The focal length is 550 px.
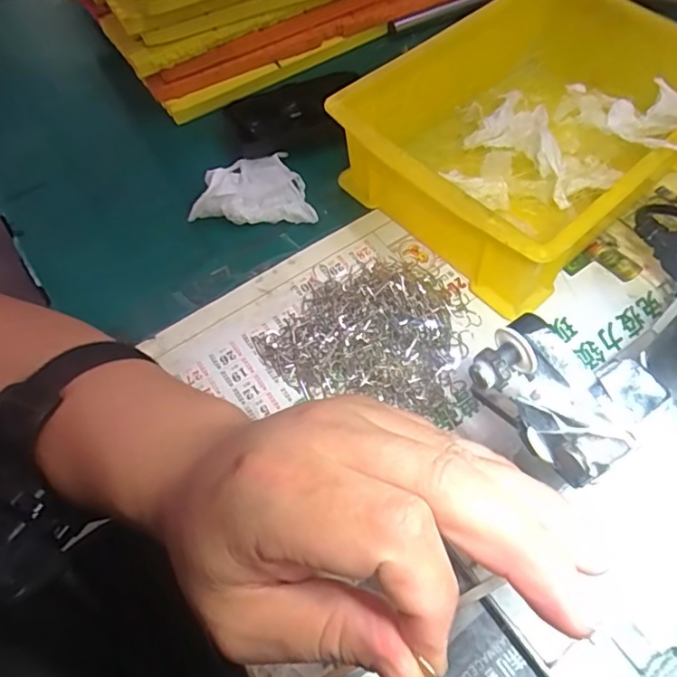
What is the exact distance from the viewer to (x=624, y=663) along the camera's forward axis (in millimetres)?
235

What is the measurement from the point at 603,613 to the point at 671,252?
0.662 ft

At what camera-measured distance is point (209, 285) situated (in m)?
0.37

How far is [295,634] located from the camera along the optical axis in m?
0.16

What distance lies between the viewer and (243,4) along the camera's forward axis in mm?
421

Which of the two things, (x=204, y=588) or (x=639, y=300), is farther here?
(x=639, y=300)

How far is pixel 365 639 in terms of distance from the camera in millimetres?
153

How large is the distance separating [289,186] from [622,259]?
0.24 meters

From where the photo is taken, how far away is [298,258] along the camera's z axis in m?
0.38

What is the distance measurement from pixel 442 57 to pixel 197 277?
0.23m

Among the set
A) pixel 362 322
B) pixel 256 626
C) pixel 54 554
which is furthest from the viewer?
pixel 362 322

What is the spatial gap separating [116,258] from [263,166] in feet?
0.41

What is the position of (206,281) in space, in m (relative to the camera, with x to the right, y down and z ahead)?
(-0.087, -0.038, 0.374)

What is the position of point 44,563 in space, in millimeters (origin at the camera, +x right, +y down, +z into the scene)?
(-124, 96, 246)

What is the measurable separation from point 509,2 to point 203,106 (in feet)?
0.81

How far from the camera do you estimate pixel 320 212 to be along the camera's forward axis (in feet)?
1.30

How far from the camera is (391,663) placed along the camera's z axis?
147 mm

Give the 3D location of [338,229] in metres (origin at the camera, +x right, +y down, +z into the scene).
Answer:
(0.001, -0.078, 0.390)

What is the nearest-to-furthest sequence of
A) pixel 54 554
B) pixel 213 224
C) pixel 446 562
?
pixel 446 562 < pixel 54 554 < pixel 213 224

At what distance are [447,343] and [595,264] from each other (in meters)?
0.12

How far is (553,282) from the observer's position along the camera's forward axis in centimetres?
34.9

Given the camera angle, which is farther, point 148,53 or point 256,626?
point 148,53

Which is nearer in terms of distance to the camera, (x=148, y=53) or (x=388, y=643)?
(x=388, y=643)
